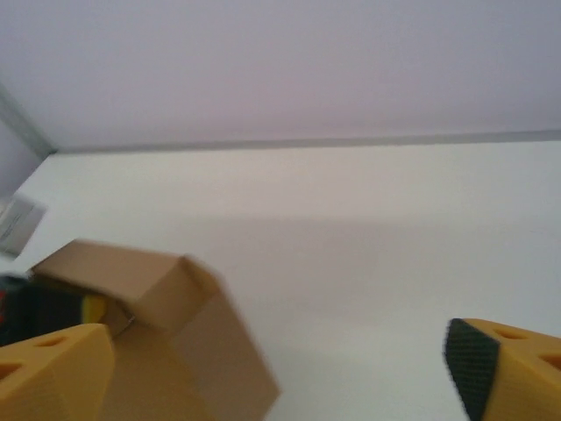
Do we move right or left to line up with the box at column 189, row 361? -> Left
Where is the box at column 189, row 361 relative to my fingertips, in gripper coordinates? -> Left 5.5 centimetres, down 9.3 centimetres, forward 7.1 centimetres
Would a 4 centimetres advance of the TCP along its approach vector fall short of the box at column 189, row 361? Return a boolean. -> True
